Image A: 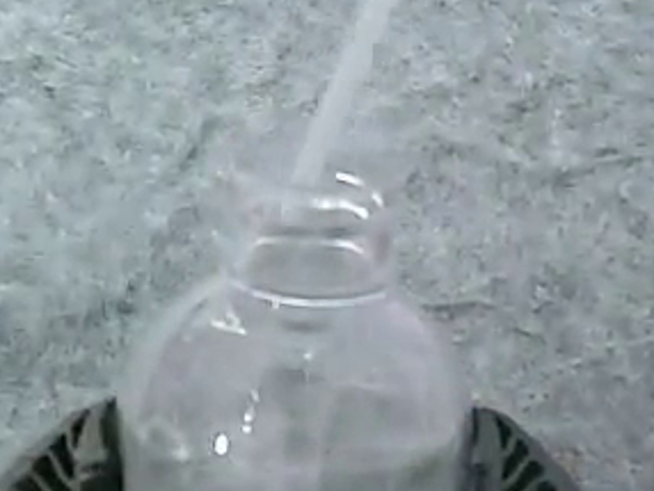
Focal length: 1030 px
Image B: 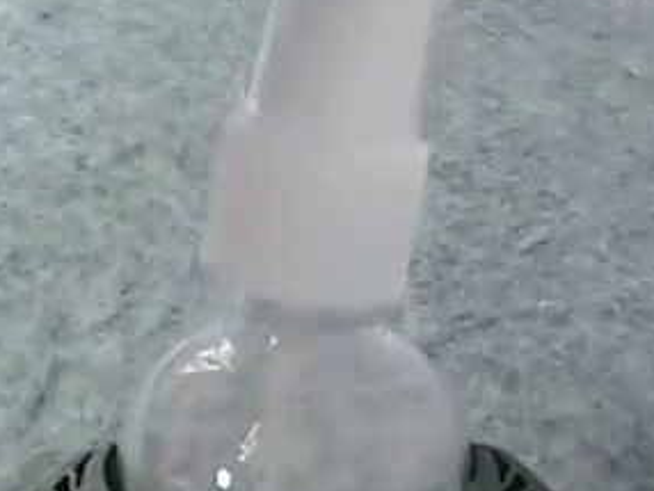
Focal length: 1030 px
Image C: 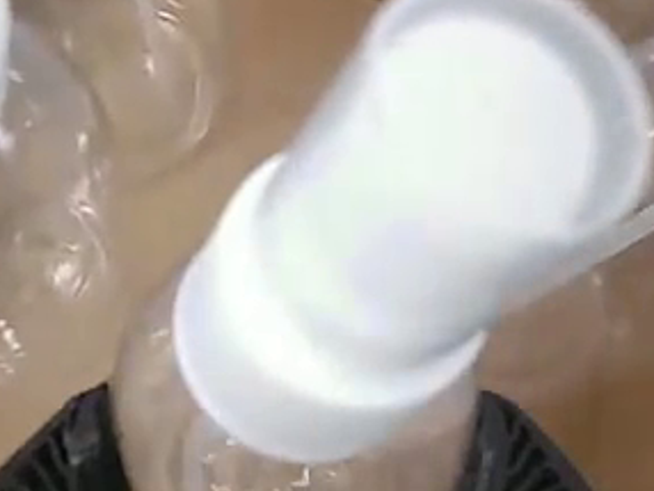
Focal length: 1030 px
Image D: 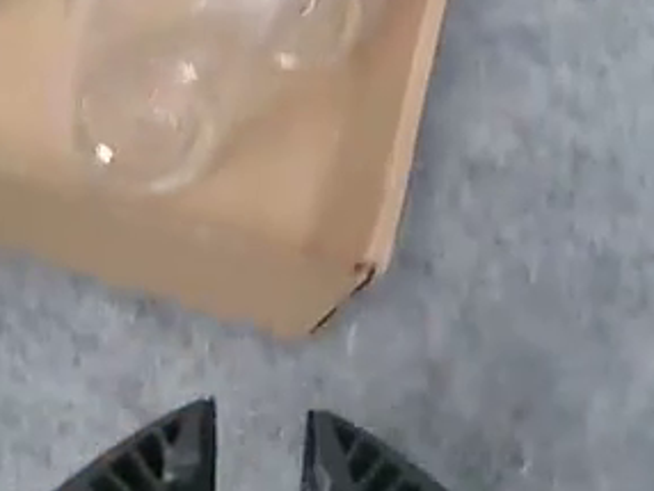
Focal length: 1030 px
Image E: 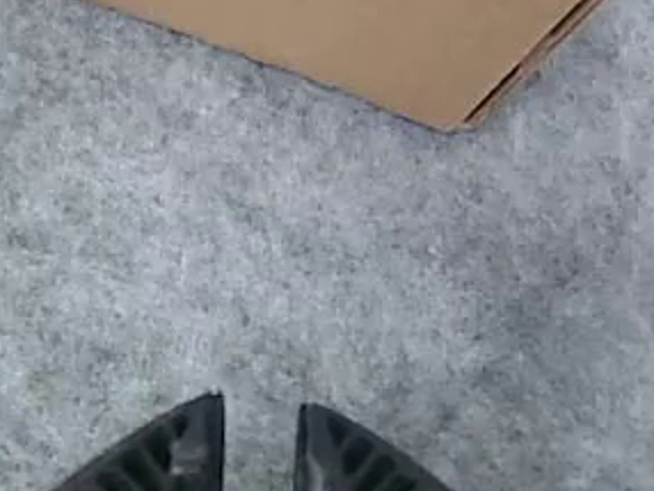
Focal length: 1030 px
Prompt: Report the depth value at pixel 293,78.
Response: 18.6 cm

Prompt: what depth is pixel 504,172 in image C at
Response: 6.3 cm

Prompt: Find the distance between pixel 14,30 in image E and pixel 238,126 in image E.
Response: 4.1 cm

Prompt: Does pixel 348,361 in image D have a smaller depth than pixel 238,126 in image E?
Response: No

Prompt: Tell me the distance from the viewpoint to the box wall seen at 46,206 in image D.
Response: 20.9 cm

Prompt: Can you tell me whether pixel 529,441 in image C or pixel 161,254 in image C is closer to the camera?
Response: Pixel 529,441 in image C

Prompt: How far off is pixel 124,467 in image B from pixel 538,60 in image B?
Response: 32.7 cm

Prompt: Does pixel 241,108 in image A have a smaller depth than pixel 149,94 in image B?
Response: Yes

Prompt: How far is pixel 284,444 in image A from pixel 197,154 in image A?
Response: 16.5 cm

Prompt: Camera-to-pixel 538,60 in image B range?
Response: 41.7 cm

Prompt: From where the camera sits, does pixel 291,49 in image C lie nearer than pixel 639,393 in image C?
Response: No

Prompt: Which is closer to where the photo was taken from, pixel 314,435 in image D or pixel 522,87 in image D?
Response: Pixel 314,435 in image D

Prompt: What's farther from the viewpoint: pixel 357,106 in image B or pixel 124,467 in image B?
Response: Pixel 124,467 in image B

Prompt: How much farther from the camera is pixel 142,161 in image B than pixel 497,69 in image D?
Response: 6.0 cm

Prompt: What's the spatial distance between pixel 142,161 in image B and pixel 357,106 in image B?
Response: 25.8 cm

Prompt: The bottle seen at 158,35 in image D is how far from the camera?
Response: 26.0 cm

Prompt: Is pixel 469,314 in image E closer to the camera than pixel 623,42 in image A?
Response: Yes

